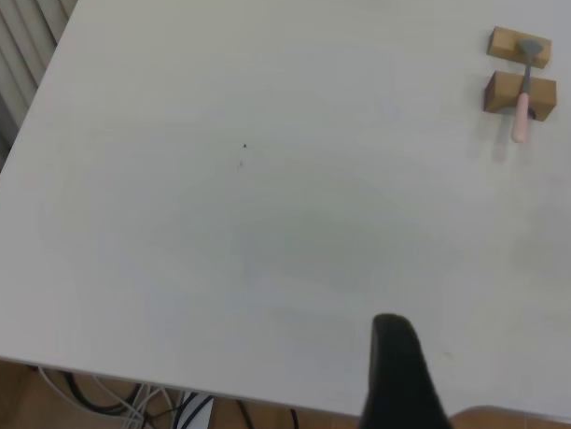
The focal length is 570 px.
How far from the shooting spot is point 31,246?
51.1cm

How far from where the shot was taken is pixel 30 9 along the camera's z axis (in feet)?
2.593

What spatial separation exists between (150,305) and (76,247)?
8.8cm

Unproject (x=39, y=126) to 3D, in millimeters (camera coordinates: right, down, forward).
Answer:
(-240, -86, 568)

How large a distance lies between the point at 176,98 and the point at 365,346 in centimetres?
30.9

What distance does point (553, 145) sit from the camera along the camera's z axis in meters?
0.569

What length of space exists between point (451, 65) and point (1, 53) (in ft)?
2.113

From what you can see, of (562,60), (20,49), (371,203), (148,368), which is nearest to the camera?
(148,368)

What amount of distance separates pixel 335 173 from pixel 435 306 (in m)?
0.155

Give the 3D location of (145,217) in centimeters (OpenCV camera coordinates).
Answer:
(-12.8, 0.3, 52.5)

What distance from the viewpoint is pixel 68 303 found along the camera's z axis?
0.488 meters

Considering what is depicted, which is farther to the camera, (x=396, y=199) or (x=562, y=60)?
(x=562, y=60)

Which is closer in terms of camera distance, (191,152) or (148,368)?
(148,368)

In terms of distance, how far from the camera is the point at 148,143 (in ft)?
1.842

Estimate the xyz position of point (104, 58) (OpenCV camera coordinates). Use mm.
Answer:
(-189, -163, 608)

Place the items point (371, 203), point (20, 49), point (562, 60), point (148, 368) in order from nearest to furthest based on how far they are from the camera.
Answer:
1. point (148, 368)
2. point (371, 203)
3. point (562, 60)
4. point (20, 49)

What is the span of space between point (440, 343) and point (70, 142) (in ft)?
1.280

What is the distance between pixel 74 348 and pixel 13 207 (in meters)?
0.148

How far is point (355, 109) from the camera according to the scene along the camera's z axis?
1.917ft

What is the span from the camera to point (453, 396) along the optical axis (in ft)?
1.506

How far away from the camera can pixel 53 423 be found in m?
1.265

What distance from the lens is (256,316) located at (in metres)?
0.485

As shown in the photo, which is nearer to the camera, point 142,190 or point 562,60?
point 142,190
